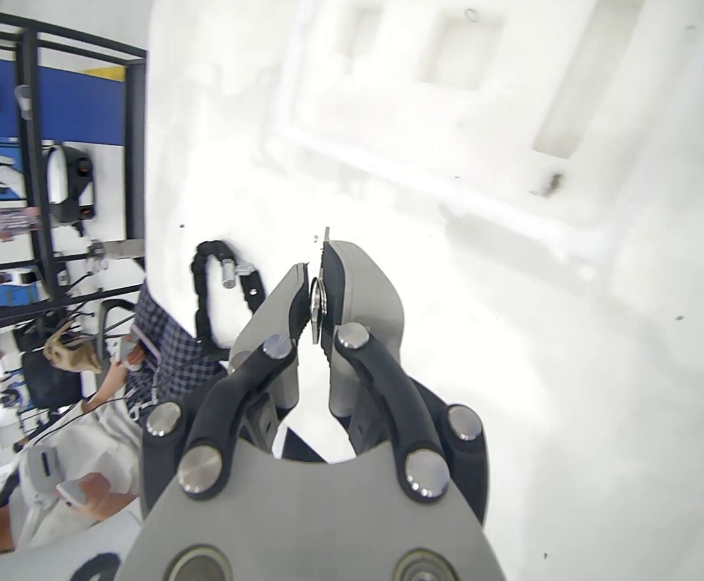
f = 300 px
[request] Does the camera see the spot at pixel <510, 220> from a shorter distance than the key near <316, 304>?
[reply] No
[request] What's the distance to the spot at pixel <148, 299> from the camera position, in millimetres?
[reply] 819mm
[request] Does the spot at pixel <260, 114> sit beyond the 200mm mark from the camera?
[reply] Yes
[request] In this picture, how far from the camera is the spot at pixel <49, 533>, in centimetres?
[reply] 58.1cm
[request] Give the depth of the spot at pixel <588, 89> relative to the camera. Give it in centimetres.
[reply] 16.9cm
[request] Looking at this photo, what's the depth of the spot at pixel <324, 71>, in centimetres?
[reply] 25.7cm
